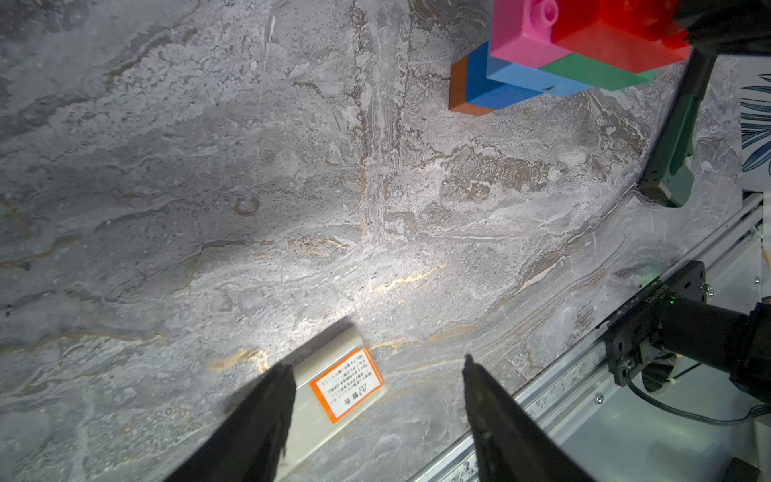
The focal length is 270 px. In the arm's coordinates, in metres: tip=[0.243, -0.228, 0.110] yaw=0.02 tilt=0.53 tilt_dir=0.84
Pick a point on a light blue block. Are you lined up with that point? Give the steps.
Light blue block: at (543, 71)
Going straight down, the gripper lands at: (326, 293)
Offset right in the image ≈ 0.097 m
Offset up in the image ≈ 0.121 m
Image right, in the arm's axes = (cos(yaw), sin(yaw)) = (cos(0.02), sin(0.02)) = (1.000, 0.020)
Image up, in the arm's axes = (-sin(yaw), cos(yaw)) = (-0.020, 1.000)
Move = offset right × image right + offset up × image up = 0.097 × (1.000, 0.020) + 0.121 × (-0.020, 1.000) = (0.095, 0.123) m
Target = tip + move = (0.243, -0.228) + (0.095, 0.123) = (0.338, -0.105) m
Distance to move = √(0.095² + 0.123²) = 0.155 m
Lined up (within 0.02 m)? 0.155 ≥ 0.02, so no
